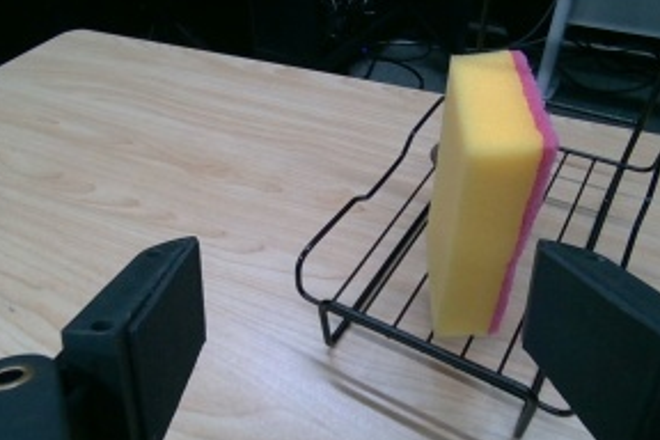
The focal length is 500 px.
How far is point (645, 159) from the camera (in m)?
0.37
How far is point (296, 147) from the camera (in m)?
0.42
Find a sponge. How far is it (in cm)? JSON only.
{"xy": [498, 143], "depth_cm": 16.5}
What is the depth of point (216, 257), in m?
0.34
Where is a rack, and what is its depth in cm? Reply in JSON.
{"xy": [599, 191], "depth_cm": 35.4}
